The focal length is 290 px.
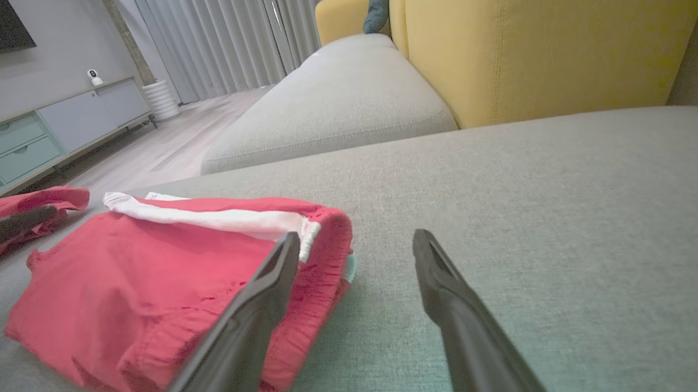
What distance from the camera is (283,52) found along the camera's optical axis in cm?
352.0

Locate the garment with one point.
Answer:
(144, 287)

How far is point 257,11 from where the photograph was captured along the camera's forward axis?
130.46 inches

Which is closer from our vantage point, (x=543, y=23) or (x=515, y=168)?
(x=515, y=168)

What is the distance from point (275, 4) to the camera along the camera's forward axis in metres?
3.275

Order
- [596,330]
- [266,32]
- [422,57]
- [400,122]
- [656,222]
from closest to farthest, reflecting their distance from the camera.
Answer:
1. [596,330]
2. [656,222]
3. [400,122]
4. [422,57]
5. [266,32]

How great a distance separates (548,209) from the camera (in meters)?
0.191

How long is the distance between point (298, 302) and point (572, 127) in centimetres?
34.1

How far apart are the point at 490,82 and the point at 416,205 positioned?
1.166 ft

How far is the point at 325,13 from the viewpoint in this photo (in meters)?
2.508

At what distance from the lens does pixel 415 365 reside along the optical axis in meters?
0.126

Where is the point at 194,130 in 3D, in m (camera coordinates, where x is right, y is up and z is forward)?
(-1.281, 0.543, 2.413)

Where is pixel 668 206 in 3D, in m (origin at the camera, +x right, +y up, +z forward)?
(0.207, -0.006, 0.172)

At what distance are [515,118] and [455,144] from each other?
0.741 ft

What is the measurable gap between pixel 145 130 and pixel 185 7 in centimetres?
153.6

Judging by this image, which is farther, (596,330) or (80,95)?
(80,95)

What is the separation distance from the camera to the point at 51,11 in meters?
2.322

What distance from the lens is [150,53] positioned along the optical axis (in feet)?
11.046
